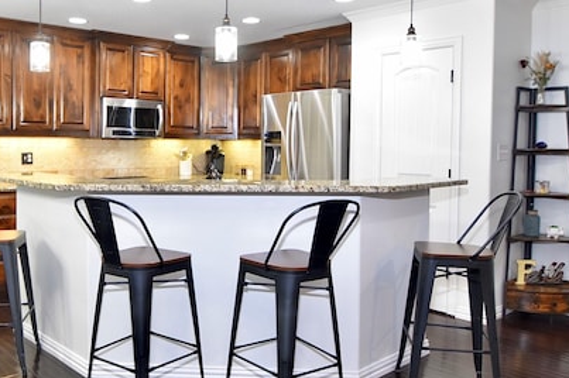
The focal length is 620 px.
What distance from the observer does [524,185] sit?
4878 mm

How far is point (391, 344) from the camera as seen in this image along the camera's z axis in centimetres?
338

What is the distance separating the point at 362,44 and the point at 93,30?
2423 millimetres

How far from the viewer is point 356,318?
309cm

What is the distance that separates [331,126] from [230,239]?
2426 mm

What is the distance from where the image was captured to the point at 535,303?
4.51 m

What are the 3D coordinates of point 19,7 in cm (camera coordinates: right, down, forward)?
(-205, -140, 465)

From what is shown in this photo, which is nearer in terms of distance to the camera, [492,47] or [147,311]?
[147,311]

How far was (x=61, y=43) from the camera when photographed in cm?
543

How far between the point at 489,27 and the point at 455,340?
6.89ft

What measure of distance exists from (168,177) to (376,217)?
4.09 metres

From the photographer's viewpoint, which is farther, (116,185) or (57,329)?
(57,329)

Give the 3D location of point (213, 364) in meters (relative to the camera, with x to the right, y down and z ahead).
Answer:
(-0.36, 0.89, 3.08)

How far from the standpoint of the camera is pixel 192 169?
23.1 ft

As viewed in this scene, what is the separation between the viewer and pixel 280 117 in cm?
571

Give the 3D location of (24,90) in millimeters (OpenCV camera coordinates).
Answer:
(-2234, -847, 5171)

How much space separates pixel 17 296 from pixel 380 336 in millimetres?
1890

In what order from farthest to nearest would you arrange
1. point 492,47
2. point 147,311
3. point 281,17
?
1. point 281,17
2. point 492,47
3. point 147,311

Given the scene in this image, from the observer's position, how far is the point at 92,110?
566 centimetres

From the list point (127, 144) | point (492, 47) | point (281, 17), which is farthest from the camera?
point (127, 144)

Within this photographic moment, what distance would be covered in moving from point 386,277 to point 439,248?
319mm

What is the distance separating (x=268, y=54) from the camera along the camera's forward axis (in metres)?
6.12

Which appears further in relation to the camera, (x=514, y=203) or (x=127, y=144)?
(x=127, y=144)
